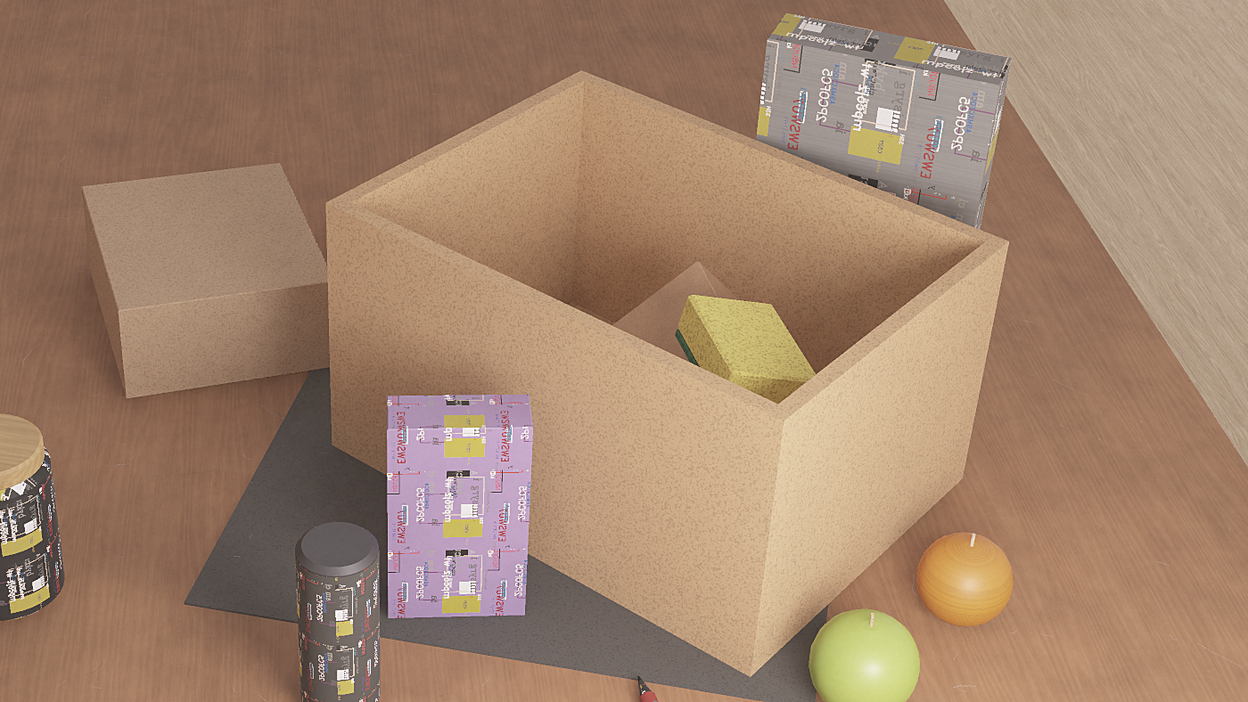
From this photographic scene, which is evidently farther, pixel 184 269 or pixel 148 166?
pixel 148 166

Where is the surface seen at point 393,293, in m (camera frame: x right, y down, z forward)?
(-0.167, -0.042, 1.452)

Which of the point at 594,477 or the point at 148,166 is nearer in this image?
the point at 594,477

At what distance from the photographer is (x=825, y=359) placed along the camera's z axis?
1612 mm

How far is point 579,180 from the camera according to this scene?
1.70 m

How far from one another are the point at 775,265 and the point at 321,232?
47.2 centimetres

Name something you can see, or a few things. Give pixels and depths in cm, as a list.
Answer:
- sponge (743,346): 139.3 cm

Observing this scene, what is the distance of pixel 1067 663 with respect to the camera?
4.672 ft

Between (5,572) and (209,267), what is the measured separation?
0.35 meters

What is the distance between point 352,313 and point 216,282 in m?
0.17

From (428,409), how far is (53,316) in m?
0.51

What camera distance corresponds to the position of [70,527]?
148.0cm

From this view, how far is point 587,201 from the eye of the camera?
1702 millimetres

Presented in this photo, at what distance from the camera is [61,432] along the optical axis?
5.165 ft

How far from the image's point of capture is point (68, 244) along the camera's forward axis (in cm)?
180.4

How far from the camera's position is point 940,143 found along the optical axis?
1.54 m

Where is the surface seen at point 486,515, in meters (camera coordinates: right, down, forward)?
(-0.094, 0.113, 1.372)

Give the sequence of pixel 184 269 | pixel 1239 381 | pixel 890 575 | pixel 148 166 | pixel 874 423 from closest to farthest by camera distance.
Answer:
pixel 874 423
pixel 890 575
pixel 184 269
pixel 148 166
pixel 1239 381
